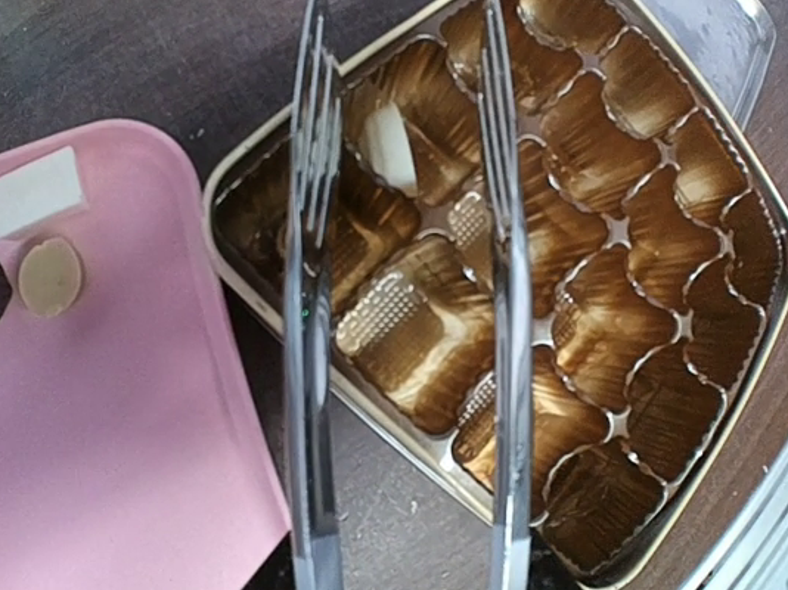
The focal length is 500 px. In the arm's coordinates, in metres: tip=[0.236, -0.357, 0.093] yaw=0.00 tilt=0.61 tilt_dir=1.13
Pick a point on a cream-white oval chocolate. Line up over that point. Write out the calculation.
Cream-white oval chocolate: at (50, 266)
Spot straight below the gripper: (346, 466)
Gap right in the picture ≈ -0.102 m
Gap up in the picture ≈ 0.065 m
Picture right, in the arm's axes = (cos(yaw), sin(yaw)) = (cos(0.00), sin(0.00)) = (1.000, 0.000)
Picture up, in the arm's axes = (-sin(yaw), cos(yaw)) = (0.000, 1.000)
Move = gap right × picture right + gap up × picture up = -0.102 × (1.000, 0.000) + 0.065 × (0.000, 1.000) = (-0.102, 0.065) m
Target = tip + move = (0.236, -0.357) + (-0.102, 0.065) = (0.134, -0.292) m
Length of the move = √((-0.102)² + 0.065²) = 0.121 m
Already lined up (within 0.02 m)? 0.121 ≥ 0.02, so no
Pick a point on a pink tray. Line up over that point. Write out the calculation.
Pink tray: at (101, 483)
Spot straight below the gripper: (346, 466)
Gap right in the picture ≈ -0.091 m
Gap up in the picture ≈ -0.008 m
Picture right, in the arm's axes = (cos(yaw), sin(yaw)) = (cos(0.00), sin(0.00)) = (1.000, 0.000)
Picture up, in the arm's axes = (-sin(yaw), cos(yaw)) = (0.000, 1.000)
Move = gap right × picture right + gap up × picture up = -0.091 × (1.000, 0.000) + (-0.008) × (0.000, 1.000) = (-0.091, -0.008) m
Target = tip + move = (0.236, -0.357) + (-0.091, -0.008) = (0.145, -0.365) m
Length of the move = √((-0.091)² + (-0.008)²) = 0.091 m
Already lined up (within 0.02 m)? 0.091 ≥ 0.02, so no
